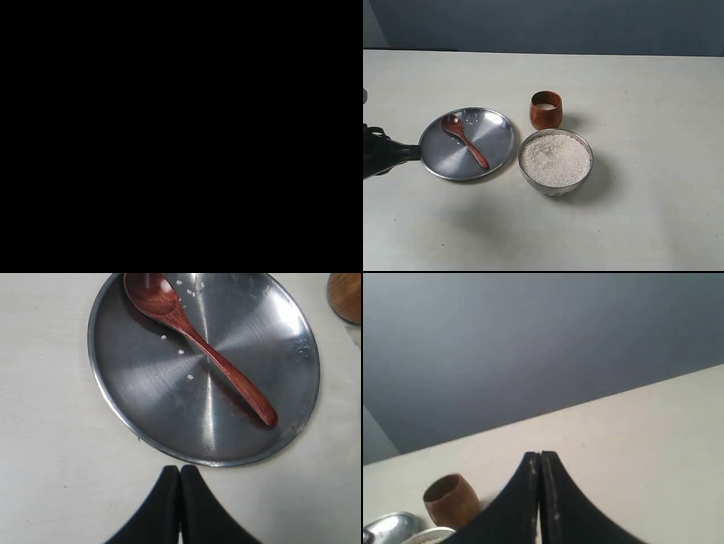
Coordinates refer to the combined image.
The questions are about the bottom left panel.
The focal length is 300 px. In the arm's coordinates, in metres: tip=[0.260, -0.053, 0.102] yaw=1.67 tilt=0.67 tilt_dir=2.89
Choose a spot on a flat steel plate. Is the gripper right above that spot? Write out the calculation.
Flat steel plate: pixel (263, 347)
Spot straight below the gripper: (138, 489)
Offset right in the image ~ 0.110 m
Offset up in the image ~ 0.125 m
Image right, in the arm's axes = (cos(yaw), sin(yaw)) = (cos(1.67), sin(1.67)) = (-0.099, 0.995)
Image up, in the arm's axes = (-sin(yaw), cos(yaw)) = (-0.995, -0.099)
Move = offset right * image right + offset up * image up = 0.110 * (-0.099, 0.995) + 0.125 * (-0.995, -0.099) = (-0.135, 0.097) m
New position = tip + move = (0.260, -0.053) + (-0.135, 0.097) = (0.125, 0.044) m
Distance to move = sqrt((-0.135)**2 + 0.097**2) = 0.166 m
Lined up (within 0.02 m)? 0.166 >= 0.02, so no
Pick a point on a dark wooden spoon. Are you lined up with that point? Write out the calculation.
Dark wooden spoon: pixel (195, 338)
Spot straight below the gripper: (138, 489)
Offset right in the image ~ 0.042 m
Offset up in the image ~ 0.120 m
Image right, in the arm's axes = (cos(yaw), sin(yaw)) = (cos(1.67), sin(1.67)) = (-0.099, 0.995)
Image up, in the arm's axes = (-sin(yaw), cos(yaw)) = (-0.995, -0.099)
Move = offset right * image right + offset up * image up = 0.042 * (-0.099, 0.995) + 0.120 * (-0.995, -0.099) = (-0.124, 0.030) m
New position = tip + move = (0.260, -0.053) + (-0.124, 0.030) = (0.136, -0.023) m
Distance to move = sqrt((-0.124)**2 + 0.030**2) = 0.128 m
Lined up (within 0.02 m)? 0.128 >= 0.02, so no
